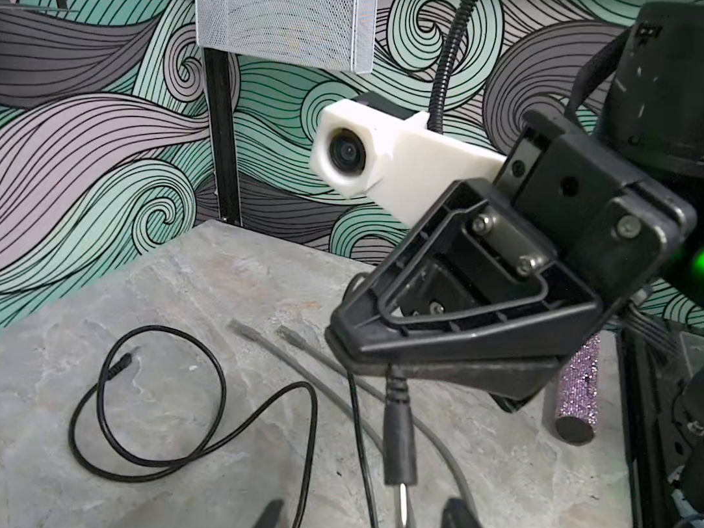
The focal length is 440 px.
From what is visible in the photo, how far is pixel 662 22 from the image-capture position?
0.152 metres

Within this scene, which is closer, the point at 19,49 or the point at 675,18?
the point at 675,18

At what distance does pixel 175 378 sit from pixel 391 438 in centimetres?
44.7

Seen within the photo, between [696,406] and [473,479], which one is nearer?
[696,406]

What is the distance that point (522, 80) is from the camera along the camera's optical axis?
0.598 metres

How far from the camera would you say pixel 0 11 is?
1.656 ft

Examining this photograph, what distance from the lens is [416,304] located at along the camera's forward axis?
159 mm

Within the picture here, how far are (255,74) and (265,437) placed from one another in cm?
59.0

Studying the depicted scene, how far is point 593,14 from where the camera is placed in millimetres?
536

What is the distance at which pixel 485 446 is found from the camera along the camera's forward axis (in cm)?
42.9

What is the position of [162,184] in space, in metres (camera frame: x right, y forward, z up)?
(-0.327, 0.767, 0.128)

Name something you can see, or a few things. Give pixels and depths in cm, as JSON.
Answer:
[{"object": "plug", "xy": [399, 448], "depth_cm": 10.5}]

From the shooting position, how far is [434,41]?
0.627 metres

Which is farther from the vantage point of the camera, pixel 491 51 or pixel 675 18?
pixel 491 51

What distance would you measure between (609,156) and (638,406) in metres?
0.447

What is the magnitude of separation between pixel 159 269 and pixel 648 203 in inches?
26.74

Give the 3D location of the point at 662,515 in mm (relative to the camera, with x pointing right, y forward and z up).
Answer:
(270, 370, -204)

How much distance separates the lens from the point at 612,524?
36.5 cm
